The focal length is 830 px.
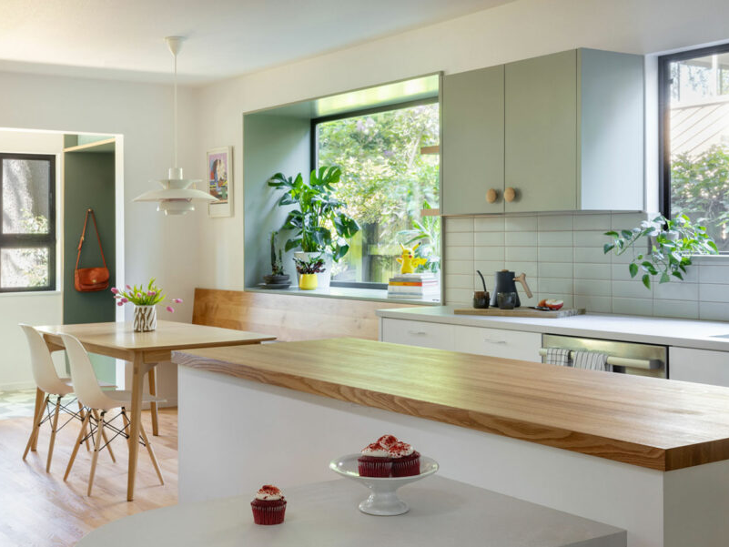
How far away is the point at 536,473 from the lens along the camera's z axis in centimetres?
144

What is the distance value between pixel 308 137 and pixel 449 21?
92.9 inches

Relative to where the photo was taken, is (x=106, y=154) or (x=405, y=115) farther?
(x=106, y=154)

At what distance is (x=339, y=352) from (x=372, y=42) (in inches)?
132

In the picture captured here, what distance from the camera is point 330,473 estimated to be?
1974 mm

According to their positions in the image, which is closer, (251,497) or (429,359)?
(251,497)

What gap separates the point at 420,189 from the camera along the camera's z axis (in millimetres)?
5840

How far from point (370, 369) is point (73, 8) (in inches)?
132

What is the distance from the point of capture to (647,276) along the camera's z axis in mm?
3749

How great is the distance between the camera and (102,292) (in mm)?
7921

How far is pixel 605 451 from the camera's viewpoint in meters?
1.30

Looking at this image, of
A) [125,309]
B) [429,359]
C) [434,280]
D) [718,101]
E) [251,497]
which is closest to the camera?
[251,497]

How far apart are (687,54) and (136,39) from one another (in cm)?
330

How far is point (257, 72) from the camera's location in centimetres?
643

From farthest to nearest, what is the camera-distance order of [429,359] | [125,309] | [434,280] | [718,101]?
[125,309] → [434,280] → [718,101] → [429,359]

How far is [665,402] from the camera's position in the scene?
160 centimetres

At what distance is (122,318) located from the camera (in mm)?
6847

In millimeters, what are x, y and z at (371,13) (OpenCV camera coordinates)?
(41, -1453, 4629)

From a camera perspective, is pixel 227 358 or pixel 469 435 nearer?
pixel 469 435

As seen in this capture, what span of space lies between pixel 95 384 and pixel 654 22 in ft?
10.7

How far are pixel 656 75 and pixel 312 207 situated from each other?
3.18 m

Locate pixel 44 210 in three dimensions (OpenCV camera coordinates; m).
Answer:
(-2.97, -0.58, 7.68)

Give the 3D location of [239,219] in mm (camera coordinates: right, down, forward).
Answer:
(-1002, -432, 6667)
